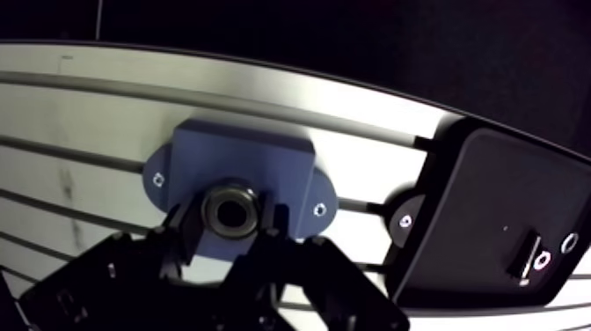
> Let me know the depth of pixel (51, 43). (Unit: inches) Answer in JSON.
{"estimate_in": 6.4}
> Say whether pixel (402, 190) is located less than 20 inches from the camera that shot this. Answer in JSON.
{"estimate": true}
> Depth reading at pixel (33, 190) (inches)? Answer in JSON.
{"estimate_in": 8.1}
